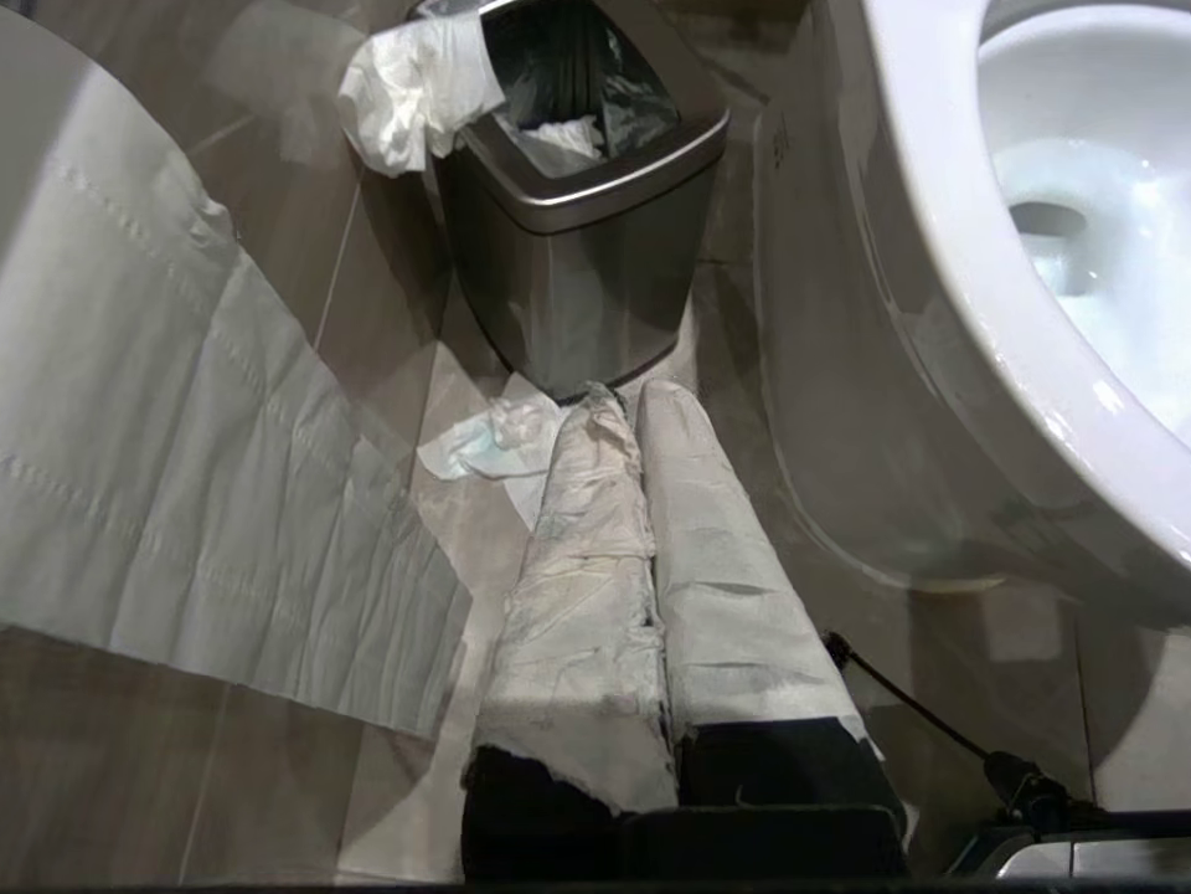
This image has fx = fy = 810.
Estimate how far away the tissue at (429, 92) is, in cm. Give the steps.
Real span ≈ 10.5 cm
Endpoints: (341, 120), (493, 72)
Apparent span = √((493 - 341)² + (120 - 72)²) = 159 px
Depth = focal length × real span / apparent span = 810 × 10.5 / 159 = 53.5 cm
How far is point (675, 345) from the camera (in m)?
0.835
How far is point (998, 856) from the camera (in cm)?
43.1
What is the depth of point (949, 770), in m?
0.696
